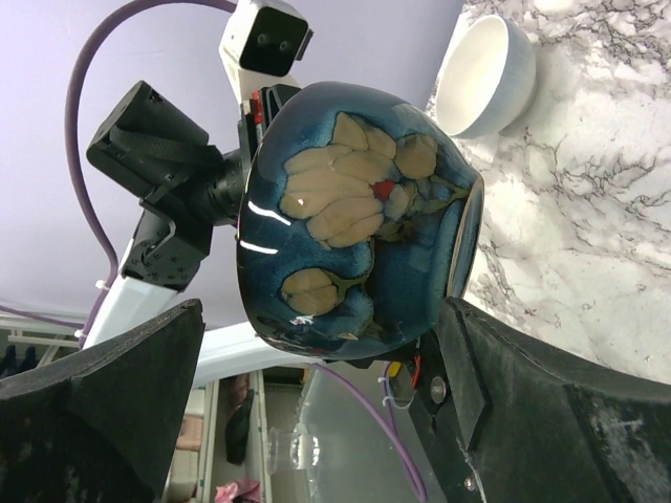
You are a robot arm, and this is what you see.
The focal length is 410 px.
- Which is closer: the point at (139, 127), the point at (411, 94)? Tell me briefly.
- Going with the point at (139, 127).
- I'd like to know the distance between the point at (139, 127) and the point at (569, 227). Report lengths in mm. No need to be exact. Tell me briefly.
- Just about 345mm.
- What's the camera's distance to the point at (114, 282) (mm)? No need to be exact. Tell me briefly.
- 382mm.
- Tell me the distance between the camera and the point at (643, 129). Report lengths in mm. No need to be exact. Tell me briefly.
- Roughly 298mm from the viewpoint.
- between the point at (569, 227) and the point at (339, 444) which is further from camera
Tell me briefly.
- The point at (339, 444) is further.
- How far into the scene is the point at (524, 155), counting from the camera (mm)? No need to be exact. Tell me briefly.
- I'd estimate 412mm.
